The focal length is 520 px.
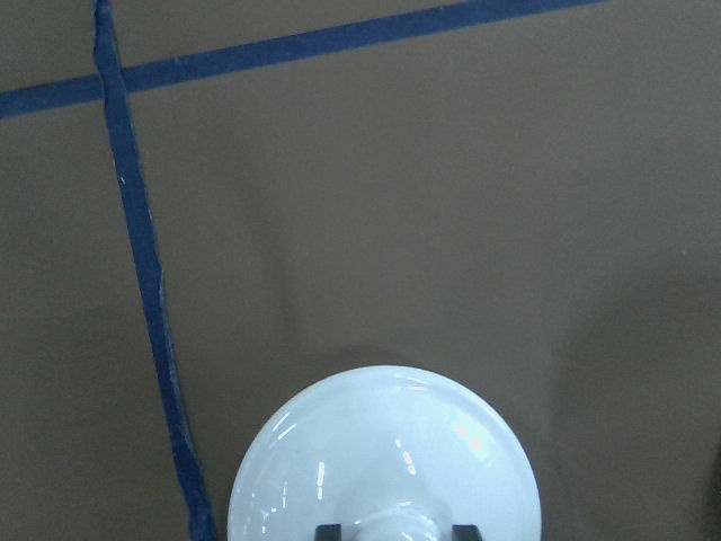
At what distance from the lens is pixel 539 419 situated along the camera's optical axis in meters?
0.193

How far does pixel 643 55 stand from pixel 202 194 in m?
0.174

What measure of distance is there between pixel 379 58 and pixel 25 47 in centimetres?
12.8

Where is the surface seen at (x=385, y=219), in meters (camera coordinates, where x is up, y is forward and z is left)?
(0.020, 0.192, -0.009)

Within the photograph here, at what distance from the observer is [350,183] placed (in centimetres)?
19.2

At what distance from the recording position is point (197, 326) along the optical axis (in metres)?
0.189

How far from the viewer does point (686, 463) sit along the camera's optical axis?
196 millimetres

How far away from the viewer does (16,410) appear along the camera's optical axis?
0.610 ft

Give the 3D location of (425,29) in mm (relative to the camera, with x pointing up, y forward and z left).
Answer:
(90, 195, -24)

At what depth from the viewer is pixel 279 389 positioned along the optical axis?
18.9 centimetres

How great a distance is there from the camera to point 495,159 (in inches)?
7.67

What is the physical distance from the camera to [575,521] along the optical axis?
194 mm

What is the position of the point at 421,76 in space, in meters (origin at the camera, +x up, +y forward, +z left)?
(0.073, 0.194, -0.023)

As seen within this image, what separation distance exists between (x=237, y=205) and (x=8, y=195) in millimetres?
82

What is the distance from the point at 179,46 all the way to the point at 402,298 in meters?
0.123

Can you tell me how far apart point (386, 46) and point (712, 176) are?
0.436ft

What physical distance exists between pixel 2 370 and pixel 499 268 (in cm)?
18.3

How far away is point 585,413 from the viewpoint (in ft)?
0.635
